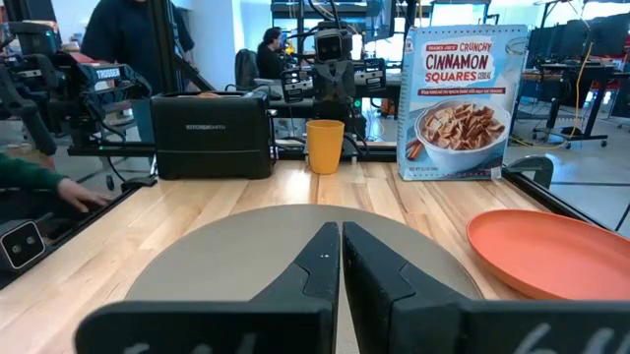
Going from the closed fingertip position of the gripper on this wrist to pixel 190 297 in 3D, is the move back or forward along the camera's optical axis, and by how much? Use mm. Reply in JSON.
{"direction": "forward", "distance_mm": 209}

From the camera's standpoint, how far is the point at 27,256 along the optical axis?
37.3cm

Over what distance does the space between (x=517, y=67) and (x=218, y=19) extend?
502.5 cm

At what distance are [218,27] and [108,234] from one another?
16.664ft

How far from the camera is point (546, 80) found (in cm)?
415.8

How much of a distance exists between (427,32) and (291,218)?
39.5 cm

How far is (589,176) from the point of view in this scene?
3085 mm

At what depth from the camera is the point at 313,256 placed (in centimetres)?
7.8

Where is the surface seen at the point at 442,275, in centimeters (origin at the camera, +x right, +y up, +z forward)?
(14.4, -10.9, 35.4)

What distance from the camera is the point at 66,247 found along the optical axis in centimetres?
39.8

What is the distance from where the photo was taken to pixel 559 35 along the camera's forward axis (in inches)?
161.75

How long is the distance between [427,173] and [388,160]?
0.130m

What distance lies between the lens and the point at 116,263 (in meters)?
0.369

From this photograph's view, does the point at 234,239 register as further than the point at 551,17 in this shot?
No

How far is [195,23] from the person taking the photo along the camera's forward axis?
473.0 cm

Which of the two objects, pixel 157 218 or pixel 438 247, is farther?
pixel 157 218

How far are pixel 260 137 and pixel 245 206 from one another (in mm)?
164

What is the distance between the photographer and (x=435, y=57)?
567 mm

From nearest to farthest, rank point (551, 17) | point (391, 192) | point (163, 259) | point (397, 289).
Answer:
point (397, 289), point (163, 259), point (391, 192), point (551, 17)

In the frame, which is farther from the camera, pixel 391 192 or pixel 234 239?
pixel 391 192

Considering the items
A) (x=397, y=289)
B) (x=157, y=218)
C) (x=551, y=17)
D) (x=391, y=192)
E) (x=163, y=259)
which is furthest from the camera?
(x=551, y=17)

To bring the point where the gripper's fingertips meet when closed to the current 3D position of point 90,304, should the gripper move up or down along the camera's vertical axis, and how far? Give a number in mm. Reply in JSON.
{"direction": "down", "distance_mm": 105}

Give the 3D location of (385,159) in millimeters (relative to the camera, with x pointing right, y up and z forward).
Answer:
(168, 44, 751)

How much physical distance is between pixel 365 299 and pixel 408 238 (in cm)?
37.2

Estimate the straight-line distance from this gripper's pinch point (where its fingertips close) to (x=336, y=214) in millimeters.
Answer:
381

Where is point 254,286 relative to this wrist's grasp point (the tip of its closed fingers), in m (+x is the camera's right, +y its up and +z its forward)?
(-0.074, -0.096, 0.227)

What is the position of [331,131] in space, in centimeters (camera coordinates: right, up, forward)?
(3.4, 9.4, 63.2)
